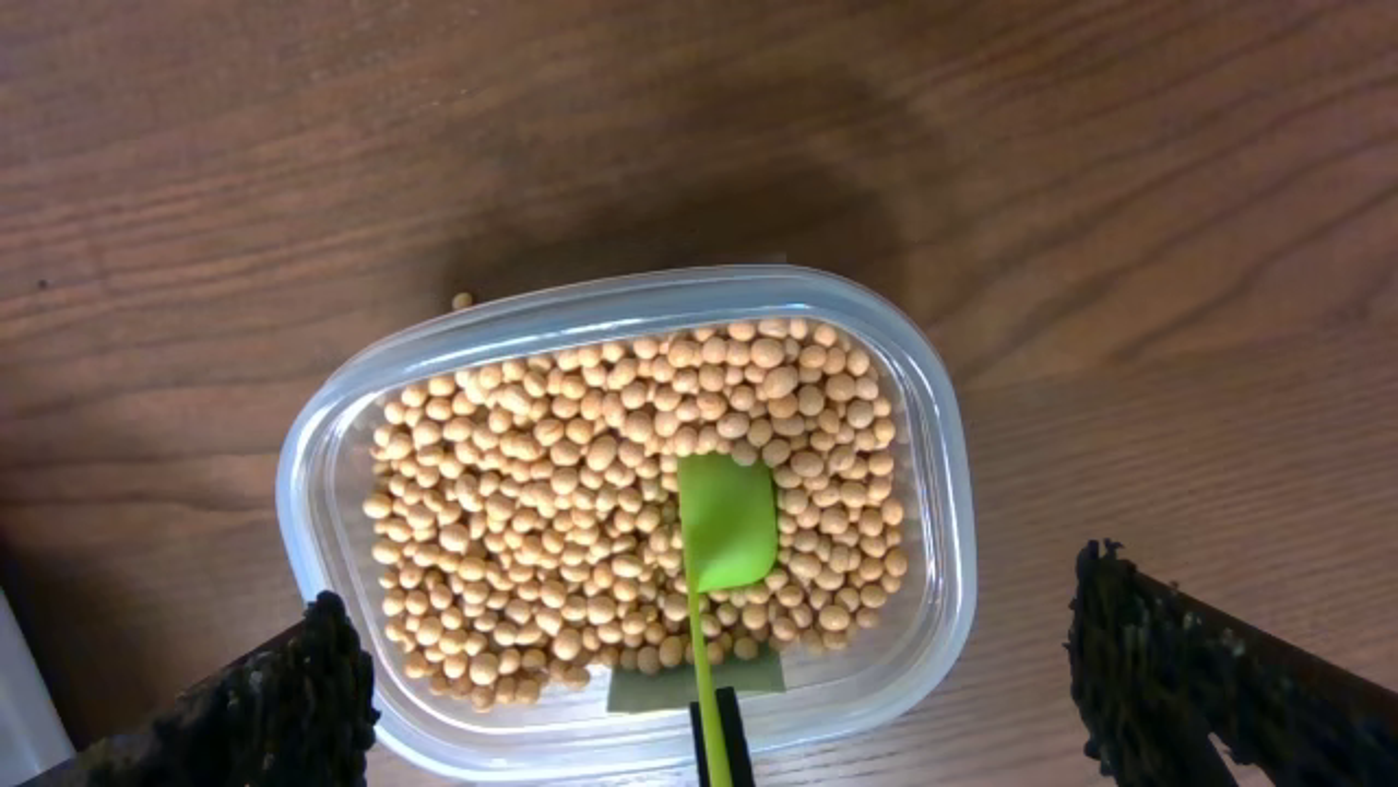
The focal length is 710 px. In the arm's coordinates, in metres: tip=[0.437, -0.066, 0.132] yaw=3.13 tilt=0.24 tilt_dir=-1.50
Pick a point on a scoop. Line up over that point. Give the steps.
Scoop: pixel (726, 490)
Spot straight below the gripper: (700, 465)
Offset right in the image ≈ 0.007 m
Offset up in the image ≈ -0.006 m
Image right, in the arm's axes = (cos(yaw), sin(yaw)) = (cos(3.13), sin(3.13)) = (-1.000, 0.012)
Image up, in the arm's axes = (-sin(yaw), cos(yaw)) = (-0.012, -1.000)
Move = offset right × image right + offset up × image up = 0.007 × (-1.000, 0.012) + (-0.006) × (-0.012, -1.000) = (-0.007, 0.006) m
New position = tip + move = (0.437, -0.066) + (-0.007, 0.006) = (0.430, -0.060) m
Distance to move = √((-0.007)² + 0.006²) = 0.009 m
Already lined up (within 0.02 m)? 0.009 < 0.02, so yes
